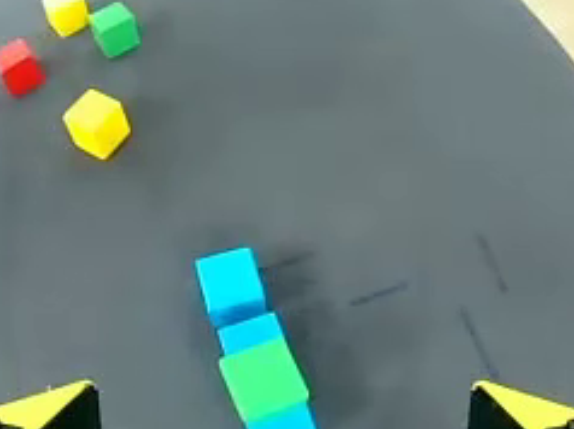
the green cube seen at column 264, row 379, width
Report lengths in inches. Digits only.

1.2

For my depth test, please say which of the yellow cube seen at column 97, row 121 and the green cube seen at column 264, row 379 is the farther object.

yellow cube

